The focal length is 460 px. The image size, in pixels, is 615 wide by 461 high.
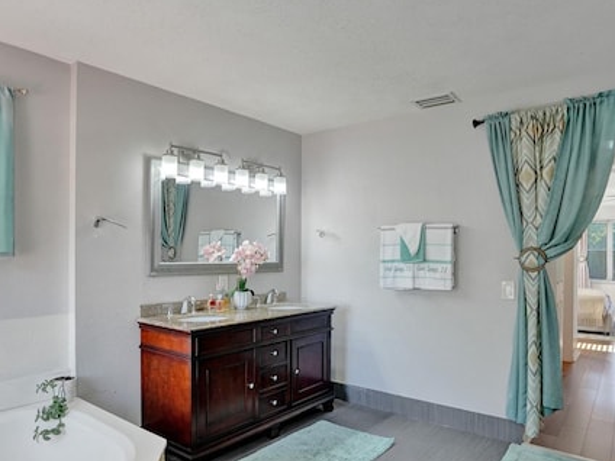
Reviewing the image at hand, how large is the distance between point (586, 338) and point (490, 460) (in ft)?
17.8

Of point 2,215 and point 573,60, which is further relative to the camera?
point 573,60

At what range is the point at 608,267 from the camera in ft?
32.9

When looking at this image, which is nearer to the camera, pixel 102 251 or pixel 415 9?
pixel 415 9

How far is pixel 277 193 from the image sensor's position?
168 inches

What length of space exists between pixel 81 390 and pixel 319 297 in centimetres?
236

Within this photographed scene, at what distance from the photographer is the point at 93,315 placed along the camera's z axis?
2.76 meters

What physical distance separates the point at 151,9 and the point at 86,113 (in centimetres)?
93

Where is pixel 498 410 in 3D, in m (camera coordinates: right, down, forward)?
(1.41, 1.35, 3.50)

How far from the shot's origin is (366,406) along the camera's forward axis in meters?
4.09

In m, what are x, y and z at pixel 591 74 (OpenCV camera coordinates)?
(1.85, -1.02, 3.22)

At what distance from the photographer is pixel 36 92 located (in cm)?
263

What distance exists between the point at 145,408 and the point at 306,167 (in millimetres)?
2692

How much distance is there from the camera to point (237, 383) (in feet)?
9.92

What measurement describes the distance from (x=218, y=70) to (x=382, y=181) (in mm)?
1798

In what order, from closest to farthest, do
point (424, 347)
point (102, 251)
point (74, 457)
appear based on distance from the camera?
point (74, 457)
point (102, 251)
point (424, 347)

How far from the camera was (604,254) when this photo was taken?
10.1 meters

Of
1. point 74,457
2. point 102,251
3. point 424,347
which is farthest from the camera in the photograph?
point 424,347

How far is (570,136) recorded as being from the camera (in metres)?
3.25

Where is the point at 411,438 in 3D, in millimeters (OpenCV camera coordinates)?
(759, 1550, 3416)

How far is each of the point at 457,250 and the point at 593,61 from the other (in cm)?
151

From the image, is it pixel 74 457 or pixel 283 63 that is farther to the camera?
pixel 283 63

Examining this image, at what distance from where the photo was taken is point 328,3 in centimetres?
223
